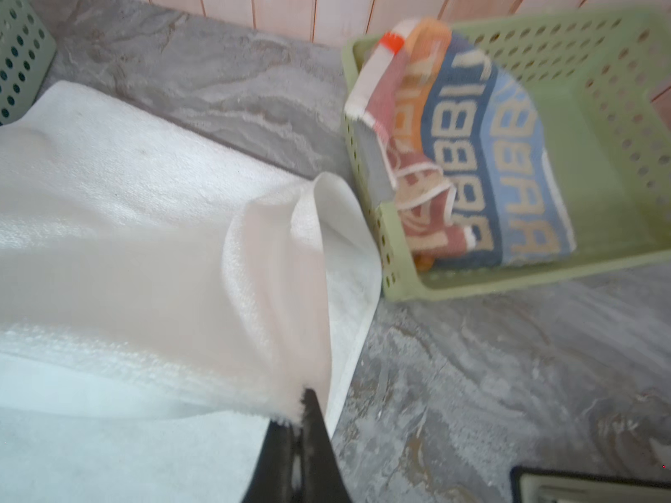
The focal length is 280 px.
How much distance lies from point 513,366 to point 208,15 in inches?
19.50

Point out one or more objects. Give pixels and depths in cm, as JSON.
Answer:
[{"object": "striped lettered towel", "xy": [477, 174], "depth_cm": 30.1}]

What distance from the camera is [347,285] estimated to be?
0.255 metres

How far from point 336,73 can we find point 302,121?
78mm

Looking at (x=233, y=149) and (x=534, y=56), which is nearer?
(x=233, y=149)

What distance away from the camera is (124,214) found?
0.725ft

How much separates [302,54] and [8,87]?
30.8 cm

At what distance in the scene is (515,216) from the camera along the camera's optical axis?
29.3 cm

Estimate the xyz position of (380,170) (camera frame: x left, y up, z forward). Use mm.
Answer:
(-29, 53, 202)

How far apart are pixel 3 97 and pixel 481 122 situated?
0.477 m

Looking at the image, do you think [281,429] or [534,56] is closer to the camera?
[281,429]

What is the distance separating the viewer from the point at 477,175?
30.0cm

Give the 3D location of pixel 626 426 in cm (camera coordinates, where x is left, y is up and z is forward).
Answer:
(-22.6, -12.9, 26.2)

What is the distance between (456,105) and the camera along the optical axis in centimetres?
29.9

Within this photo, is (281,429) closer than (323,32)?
Yes

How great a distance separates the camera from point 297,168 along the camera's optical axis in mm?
287

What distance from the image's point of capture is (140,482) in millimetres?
187

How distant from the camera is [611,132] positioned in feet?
1.075
